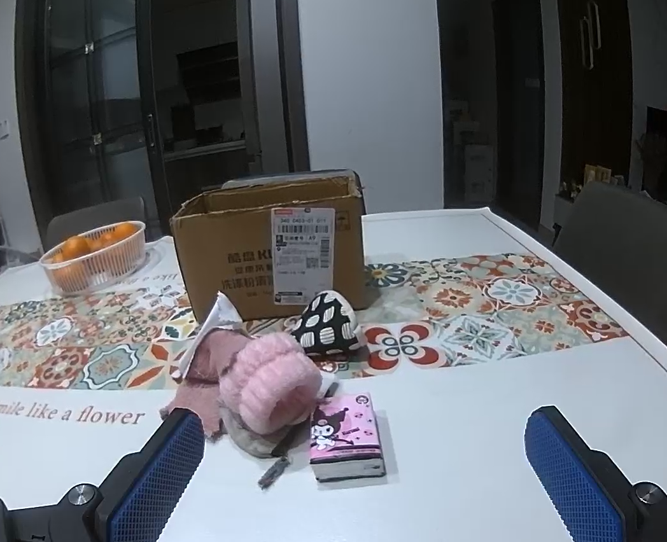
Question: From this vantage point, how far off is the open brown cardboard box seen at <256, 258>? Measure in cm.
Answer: 46.7 cm

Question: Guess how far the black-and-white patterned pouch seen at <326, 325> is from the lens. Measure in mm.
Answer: 399 mm

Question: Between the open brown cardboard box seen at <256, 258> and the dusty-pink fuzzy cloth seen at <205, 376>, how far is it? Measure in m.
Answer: 0.160 m

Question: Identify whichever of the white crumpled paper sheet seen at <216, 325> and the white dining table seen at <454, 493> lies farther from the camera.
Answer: The white crumpled paper sheet

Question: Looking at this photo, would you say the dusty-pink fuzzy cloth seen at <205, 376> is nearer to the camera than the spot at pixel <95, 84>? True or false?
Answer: True

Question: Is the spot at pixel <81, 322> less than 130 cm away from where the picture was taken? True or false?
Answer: True

